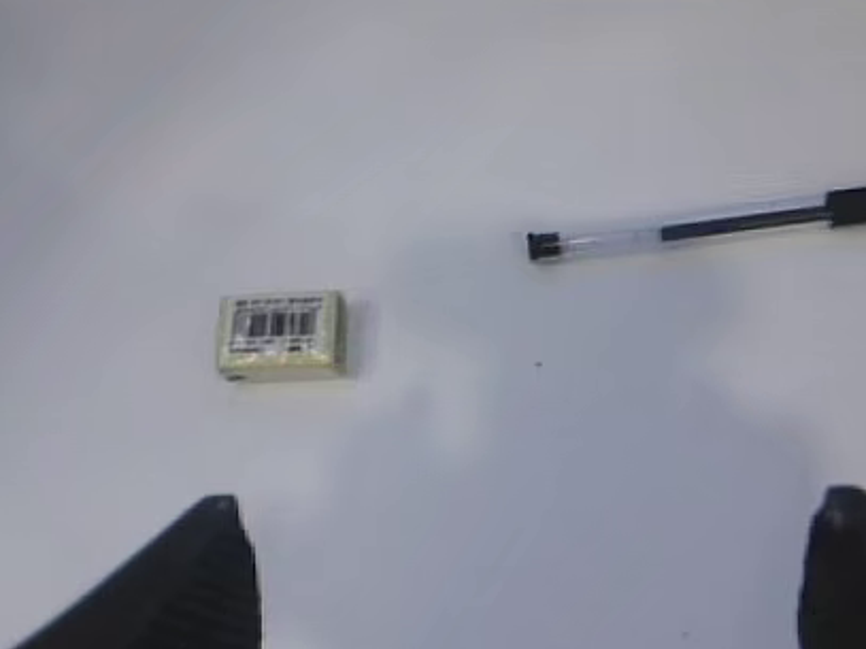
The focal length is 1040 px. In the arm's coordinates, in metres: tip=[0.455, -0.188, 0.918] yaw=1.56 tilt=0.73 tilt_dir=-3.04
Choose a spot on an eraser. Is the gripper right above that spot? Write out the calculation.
Eraser: pixel (284, 337)
Going straight down, the gripper lands at: (572, 575)
Offset right in the picture ≈ -0.074 m
Offset up in the picture ≈ 0.062 m
Picture right, in the arm's axes = (cos(yaw), sin(yaw)) = (cos(1.56), sin(1.56)) = (0.011, 1.000)
Picture up, in the arm's axes = (-sin(yaw), cos(yaw)) = (-1.000, 0.011)
Move = offset right × picture right + offset up × picture up = -0.074 × (0.011, 1.000) + 0.062 × (-1.000, 0.011) = (-0.063, -0.073) m
Target = tip + move = (0.455, -0.188) + (-0.063, -0.073) = (0.392, -0.261) m
Distance to move = √((-0.063)² + (-0.073)²) = 0.096 m
Lined up (within 0.02 m)? 0.096 ≥ 0.02, so no
